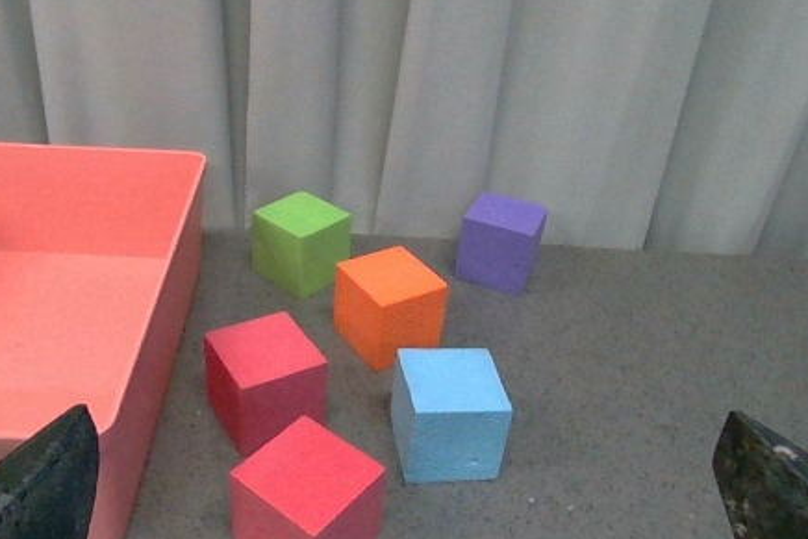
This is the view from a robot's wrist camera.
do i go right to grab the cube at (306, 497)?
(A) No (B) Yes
A
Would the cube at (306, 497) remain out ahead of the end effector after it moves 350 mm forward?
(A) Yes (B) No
B
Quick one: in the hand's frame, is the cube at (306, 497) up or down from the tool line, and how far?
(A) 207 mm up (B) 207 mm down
B
